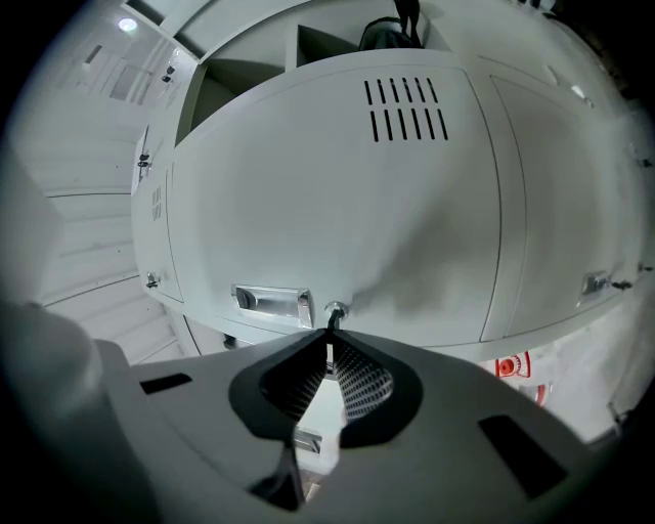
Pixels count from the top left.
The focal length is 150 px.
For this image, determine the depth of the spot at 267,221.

14.0 centimeters

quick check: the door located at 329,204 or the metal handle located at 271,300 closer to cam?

The door

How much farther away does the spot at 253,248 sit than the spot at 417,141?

5.7 centimeters

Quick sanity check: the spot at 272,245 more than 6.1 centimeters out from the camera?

Yes

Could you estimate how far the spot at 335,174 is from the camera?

11.5 centimeters

